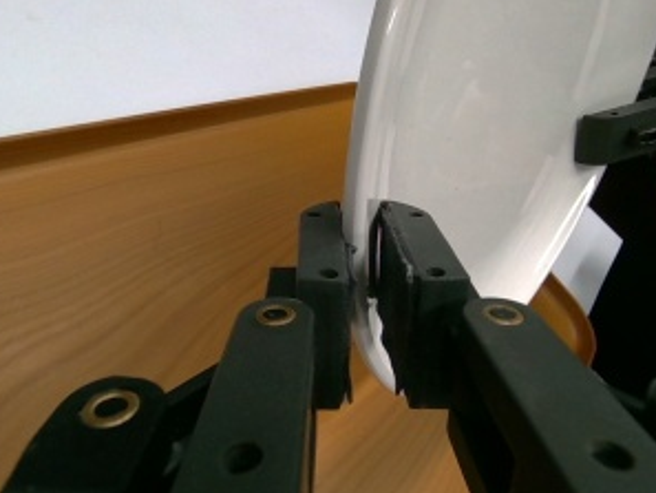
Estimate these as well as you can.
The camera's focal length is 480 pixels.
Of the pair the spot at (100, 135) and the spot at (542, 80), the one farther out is the spot at (100, 135).
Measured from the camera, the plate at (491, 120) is 6 in away.
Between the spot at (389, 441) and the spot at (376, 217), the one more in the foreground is the spot at (376, 217).
